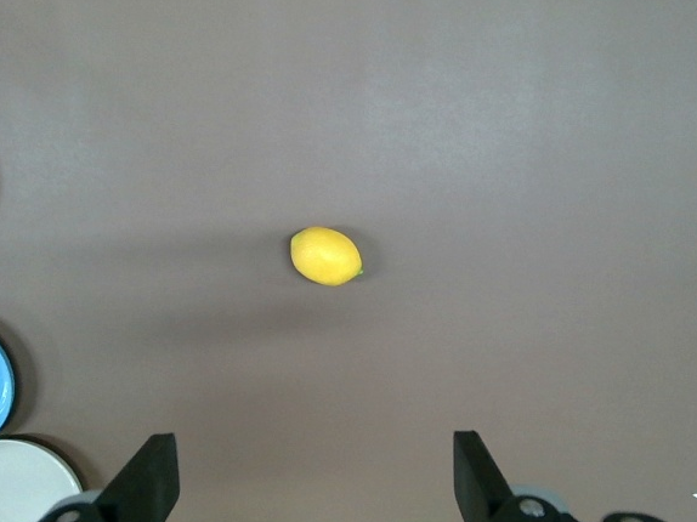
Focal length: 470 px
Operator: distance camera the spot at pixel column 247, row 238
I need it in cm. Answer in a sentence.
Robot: The distance from the camera to the spot at pixel column 247, row 238 is 58.2cm.
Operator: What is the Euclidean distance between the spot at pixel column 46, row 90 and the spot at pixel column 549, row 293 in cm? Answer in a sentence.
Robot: The spot at pixel column 46, row 90 and the spot at pixel column 549, row 293 sit about 65.5cm from each other.
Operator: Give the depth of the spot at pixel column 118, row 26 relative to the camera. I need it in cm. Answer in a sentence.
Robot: The distance between the lens and the spot at pixel column 118, row 26 is 54.0cm.
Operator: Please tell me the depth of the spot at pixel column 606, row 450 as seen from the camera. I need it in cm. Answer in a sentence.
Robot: Measured from the camera, the spot at pixel column 606, row 450 is 61.6cm away.
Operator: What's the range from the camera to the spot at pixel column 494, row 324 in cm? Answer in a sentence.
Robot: The scene depth at the spot at pixel column 494, row 324 is 58.9cm.
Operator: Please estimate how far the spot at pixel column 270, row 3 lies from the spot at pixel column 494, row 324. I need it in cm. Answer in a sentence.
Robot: Measured point to point, the spot at pixel column 270, row 3 and the spot at pixel column 494, row 324 are 46.3cm apart.
